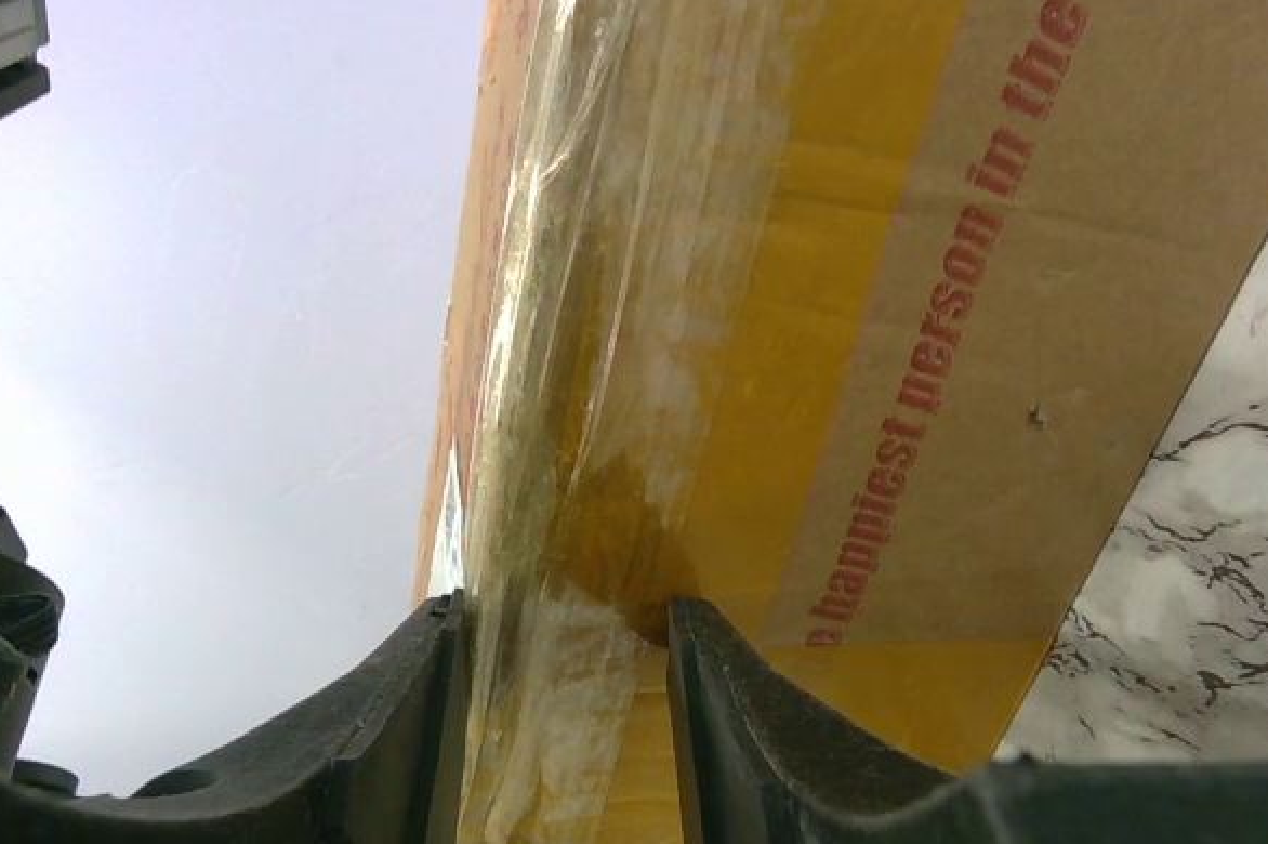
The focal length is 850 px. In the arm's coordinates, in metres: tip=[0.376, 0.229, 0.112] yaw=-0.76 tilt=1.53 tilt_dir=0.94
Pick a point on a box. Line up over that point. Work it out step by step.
Box: at (847, 286)
Spot straight below the gripper: (855, 648)
Error right in the image ~ 0.057 m
Error up in the image ~ 0.032 m
Image right, in the arm's axes = (cos(yaw), sin(yaw)) = (cos(-0.76), sin(-0.76)) = (0.725, -0.689)
Image up, in the arm's axes = (-sin(yaw), cos(yaw)) = (0.689, 0.725)
Move = error right * image right + error up * image up = 0.057 * (0.725, -0.689) + 0.032 * (0.689, 0.725) = (0.063, -0.016) m
Target = tip + move = (0.376, 0.229) + (0.063, -0.016) = (0.439, 0.213) m
Length of the move = sqrt(0.063**2 + (-0.016)**2) = 0.065 m
Lined up before the move (within 0.02 m)? 0.065 >= 0.02, so no
